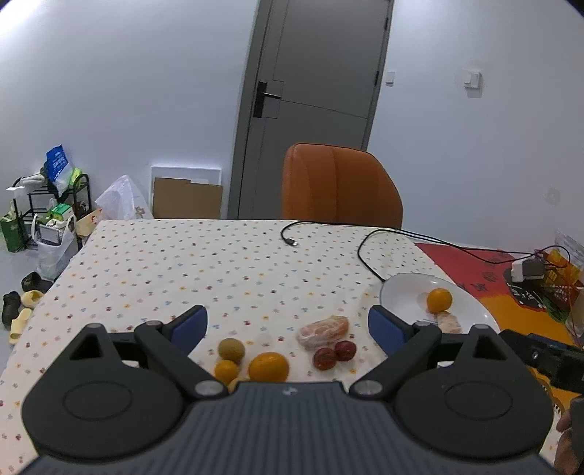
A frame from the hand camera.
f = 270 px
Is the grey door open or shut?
Shut

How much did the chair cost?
Can't tell from the photo.

Less than 0.3 m between the lens and the white plate seen at [405, 292]?
No

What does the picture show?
A black gripper is over a patterned table with several fruits, a white plate and a cable, with a chair and a grey door behind.

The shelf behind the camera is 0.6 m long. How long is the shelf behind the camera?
0.6 m

What distance is the surface at [235, 204] from the camera at?
Roughly 1.782 m

